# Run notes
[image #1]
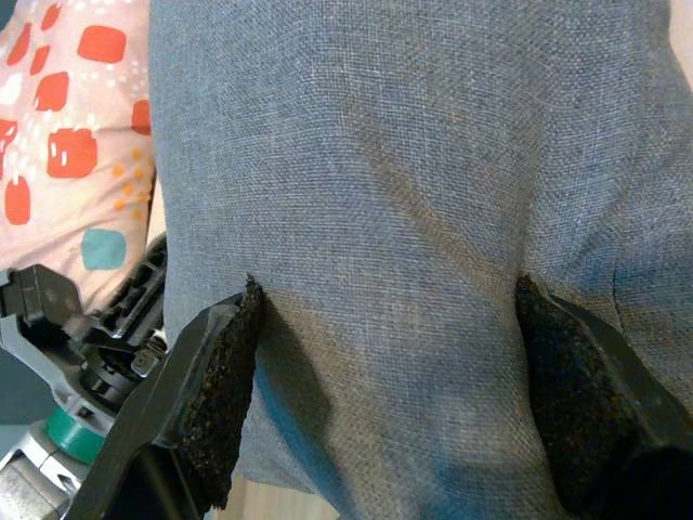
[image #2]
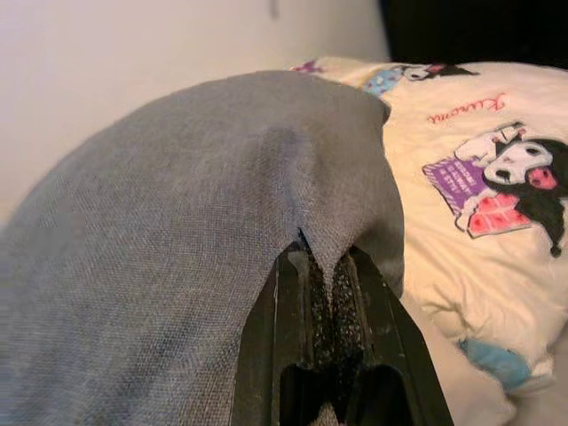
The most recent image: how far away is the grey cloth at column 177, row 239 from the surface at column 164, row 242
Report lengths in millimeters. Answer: ~4 mm
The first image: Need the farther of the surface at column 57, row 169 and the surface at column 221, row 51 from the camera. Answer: The surface at column 57, row 169, it's more distant.
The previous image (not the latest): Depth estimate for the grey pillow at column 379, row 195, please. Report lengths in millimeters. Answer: It's roughly 89 mm from the lens.
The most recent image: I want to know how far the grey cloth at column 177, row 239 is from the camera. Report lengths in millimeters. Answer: The depth is 114 mm.
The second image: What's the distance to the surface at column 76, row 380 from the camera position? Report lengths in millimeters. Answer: The depth is 95 mm.
